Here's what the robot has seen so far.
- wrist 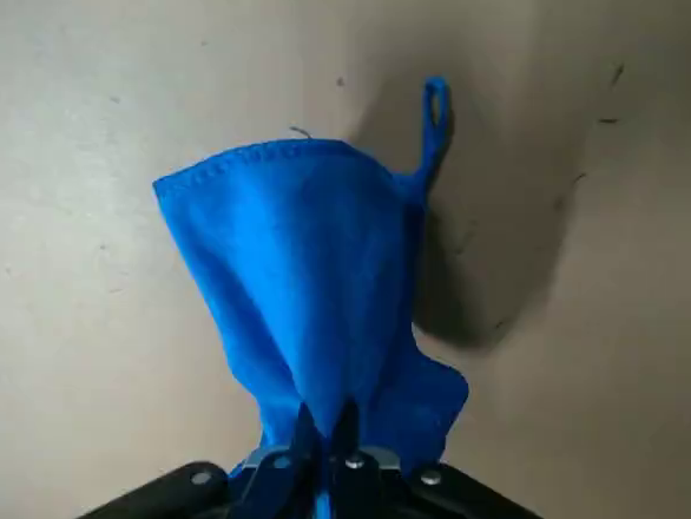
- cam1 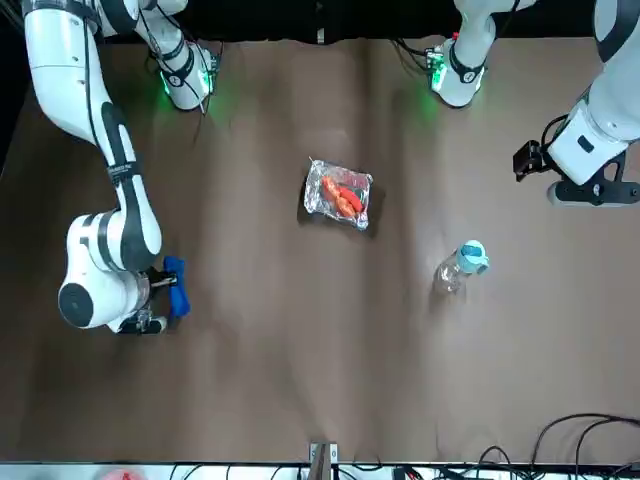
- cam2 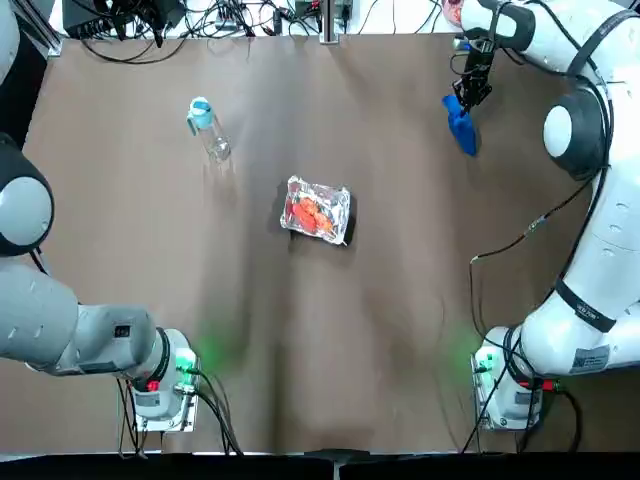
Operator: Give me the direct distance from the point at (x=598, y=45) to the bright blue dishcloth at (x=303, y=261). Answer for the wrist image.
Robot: 15.4 centimeters
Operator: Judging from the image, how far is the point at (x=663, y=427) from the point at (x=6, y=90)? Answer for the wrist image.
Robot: 42.0 centimeters
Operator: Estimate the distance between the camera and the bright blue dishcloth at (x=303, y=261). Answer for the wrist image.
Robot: 13.6 centimeters
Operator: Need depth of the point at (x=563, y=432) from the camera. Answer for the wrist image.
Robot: 30.1 centimeters
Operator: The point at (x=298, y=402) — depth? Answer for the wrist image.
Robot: 14.6 centimeters
